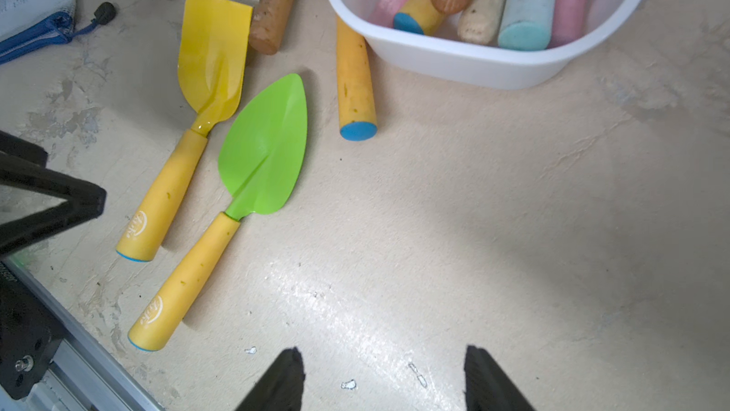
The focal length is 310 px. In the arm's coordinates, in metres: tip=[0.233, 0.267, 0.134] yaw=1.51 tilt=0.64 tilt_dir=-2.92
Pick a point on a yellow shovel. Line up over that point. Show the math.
Yellow shovel: pixel (211, 58)
Where the gripper would land: (417, 300)
Error right in the picture ≈ -0.165 m
Error up in the picture ≈ 0.173 m
Picture right, in the arm's axes = (cos(yaw), sin(yaw)) = (cos(1.51), sin(1.51)) = (0.061, 0.998)
Picture up, in the arm's axes = (-sin(yaw), cos(yaw)) = (-0.998, 0.061)
Move = error right × picture right + error up × picture up = -0.165 × (0.061, 0.998) + 0.173 × (-0.998, 0.061) = (-0.183, -0.154) m
Target = tip + move = (0.233, 0.267) + (-0.183, -0.154) = (0.050, 0.113) m
Distance to move = √((-0.183)² + (-0.154)²) = 0.239 m
Lined up before the move (within 0.02 m)? 0.239 ≥ 0.02, so no
